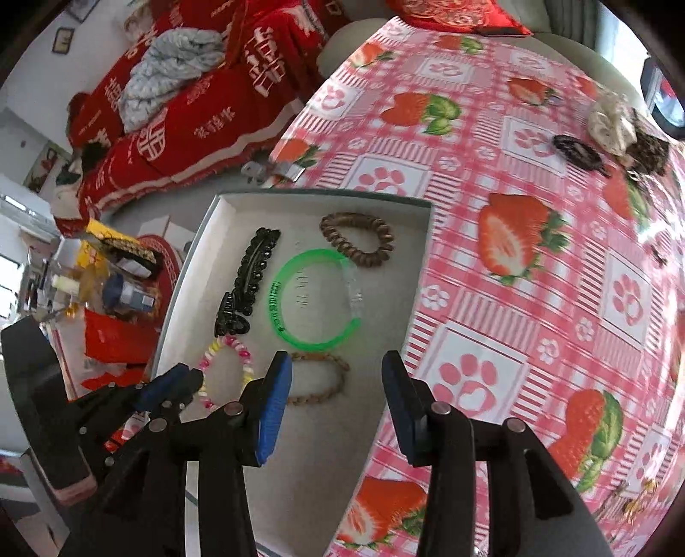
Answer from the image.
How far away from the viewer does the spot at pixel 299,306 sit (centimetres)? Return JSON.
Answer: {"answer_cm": 20.6}
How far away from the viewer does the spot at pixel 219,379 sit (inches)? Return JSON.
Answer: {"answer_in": 8.3}
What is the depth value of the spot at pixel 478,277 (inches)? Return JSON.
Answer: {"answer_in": 6.8}
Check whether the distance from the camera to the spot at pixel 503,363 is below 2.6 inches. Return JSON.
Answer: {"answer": false}
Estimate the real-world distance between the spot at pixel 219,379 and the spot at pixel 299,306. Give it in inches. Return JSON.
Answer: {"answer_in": 3.9}
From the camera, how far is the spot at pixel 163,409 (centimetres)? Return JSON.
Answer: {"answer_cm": 13.7}
